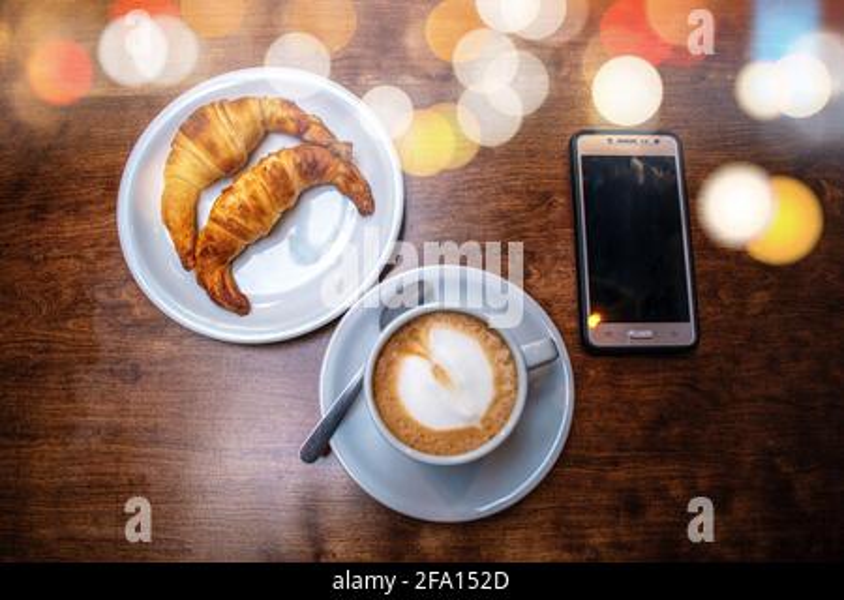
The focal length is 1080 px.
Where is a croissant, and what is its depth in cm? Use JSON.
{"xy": [226, 154], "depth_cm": 72.1}
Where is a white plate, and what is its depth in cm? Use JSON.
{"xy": [302, 237], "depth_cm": 73.6}
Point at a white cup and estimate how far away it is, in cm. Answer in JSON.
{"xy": [522, 368], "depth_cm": 66.6}
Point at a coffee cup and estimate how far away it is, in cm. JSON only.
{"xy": [449, 383], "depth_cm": 67.3}
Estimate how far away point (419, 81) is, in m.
0.753
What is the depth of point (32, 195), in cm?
74.8
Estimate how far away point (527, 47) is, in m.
0.760
